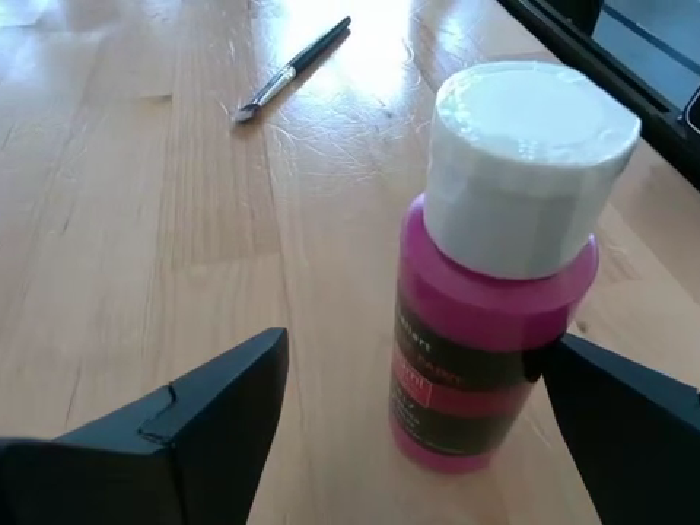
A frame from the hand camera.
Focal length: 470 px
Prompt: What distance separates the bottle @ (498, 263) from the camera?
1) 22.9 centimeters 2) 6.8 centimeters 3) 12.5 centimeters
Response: 2)

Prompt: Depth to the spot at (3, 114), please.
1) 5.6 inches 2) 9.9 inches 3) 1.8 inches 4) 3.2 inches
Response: 2)

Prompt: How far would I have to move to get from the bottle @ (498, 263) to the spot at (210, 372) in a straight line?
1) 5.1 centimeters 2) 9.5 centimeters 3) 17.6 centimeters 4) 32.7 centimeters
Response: 1)

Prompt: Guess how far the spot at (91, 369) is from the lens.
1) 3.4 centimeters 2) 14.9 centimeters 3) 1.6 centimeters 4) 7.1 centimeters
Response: 2)

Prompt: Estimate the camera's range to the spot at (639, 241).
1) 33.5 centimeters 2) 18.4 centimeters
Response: 2)

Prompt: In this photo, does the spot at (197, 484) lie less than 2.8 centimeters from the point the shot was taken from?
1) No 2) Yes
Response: 1)

